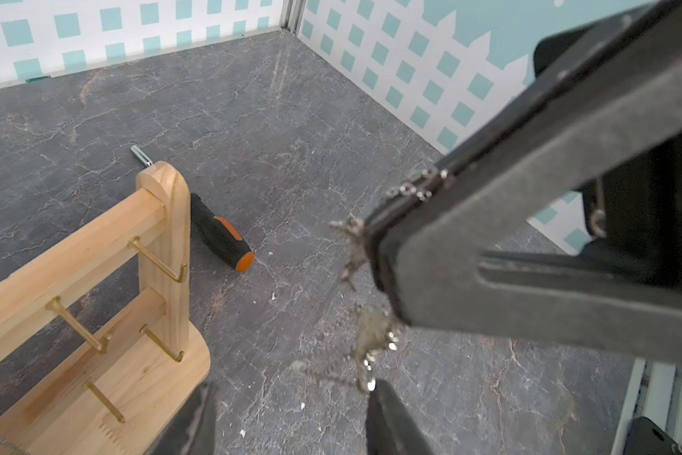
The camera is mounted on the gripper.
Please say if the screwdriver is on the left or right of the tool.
left

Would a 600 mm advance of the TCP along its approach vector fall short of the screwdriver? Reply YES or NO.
NO

